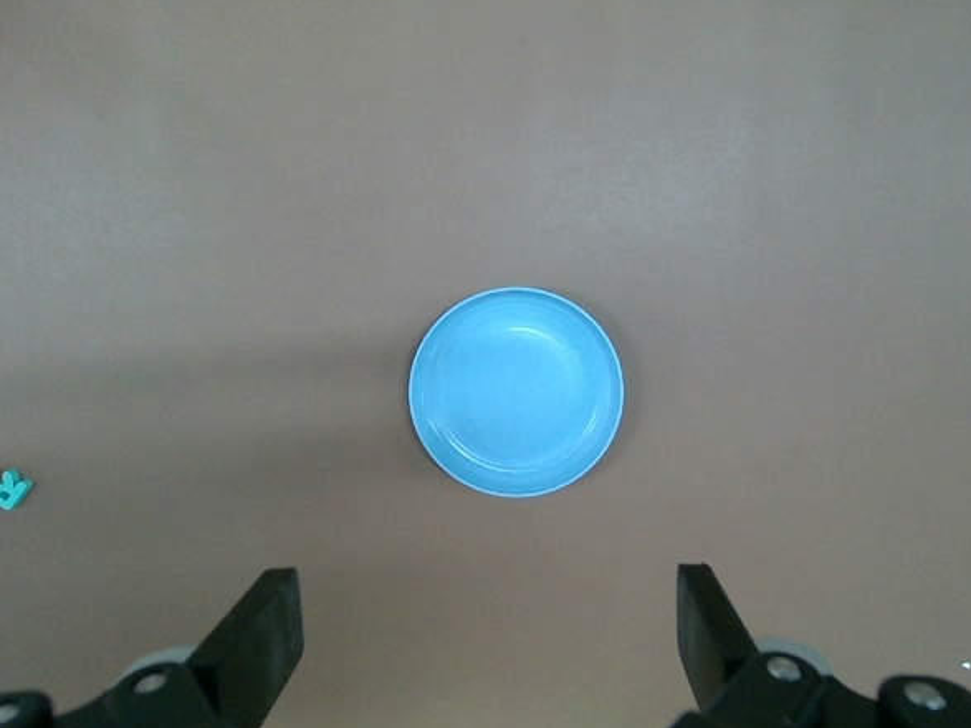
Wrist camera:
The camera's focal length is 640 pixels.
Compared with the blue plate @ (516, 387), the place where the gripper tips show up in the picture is lower.
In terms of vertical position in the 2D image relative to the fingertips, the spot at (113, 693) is further down.
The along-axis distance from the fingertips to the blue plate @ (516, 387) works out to 44.2 cm.
